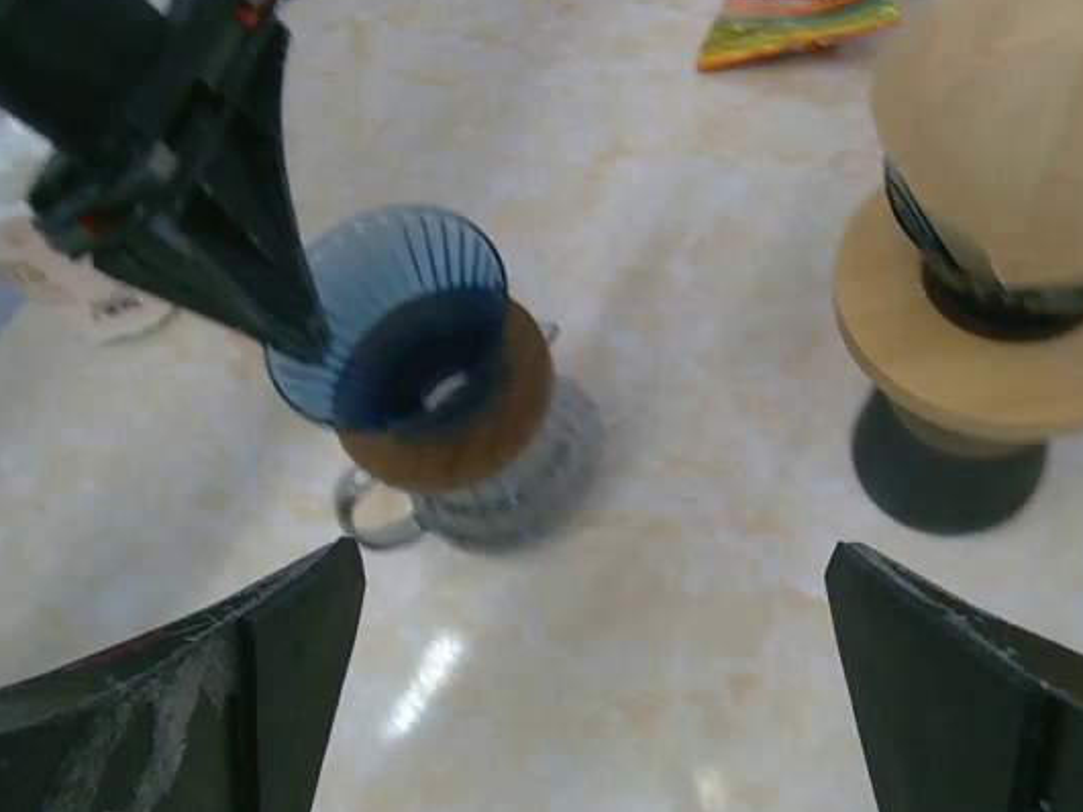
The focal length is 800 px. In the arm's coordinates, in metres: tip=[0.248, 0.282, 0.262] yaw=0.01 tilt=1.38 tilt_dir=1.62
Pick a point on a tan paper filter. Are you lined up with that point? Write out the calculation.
Tan paper filter: pixel (1071, 107)
Going straight down, the gripper lands at: (722, 752)
Offset right in the picture: about 0.126 m
Offset up in the picture: about 0.135 m
Picture right, in the arm's axes = (cos(yaw), sin(yaw)) = (cos(0.01), sin(0.01)) = (1.000, 0.010)
Picture up, in the arm's axes = (-sin(yaw), cos(yaw)) = (-0.010, 1.000)
Move = offset right * picture right + offset up * picture up = 0.126 * (1.000, 0.010) + 0.135 * (-0.010, 1.000) = (0.125, 0.136) m
New position = tip + move = (0.248, 0.282) + (0.125, 0.136) = (0.373, 0.418) m
Length of the move = sqrt(0.125^2 + 0.136^2) = 0.185 m
Lined up (within 0.02 m)? 0.185 >= 0.02, so no
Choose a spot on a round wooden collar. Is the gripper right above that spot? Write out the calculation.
Round wooden collar: pixel (980, 388)
Going straight down, the gripper lands at: (722, 752)
Offset right in the picture: about 0.104 m
Offset up in the picture: about 0.088 m
Picture right, in the arm's axes = (cos(yaw), sin(yaw)) = (cos(0.01), sin(0.01)) = (1.000, 0.010)
Picture up, in the arm's axes = (-sin(yaw), cos(yaw)) = (-0.010, 1.000)
Move = offset right * picture right + offset up * picture up = 0.104 * (1.000, 0.010) + 0.088 * (-0.010, 1.000) = (0.103, 0.089) m
New position = tip + move = (0.248, 0.282) + (0.103, 0.089) = (0.351, 0.371) m
Length of the move = sqrt(0.103^2 + 0.089^2) = 0.136 m
Lined up (within 0.02 m)? 0.136 >= 0.02, so no
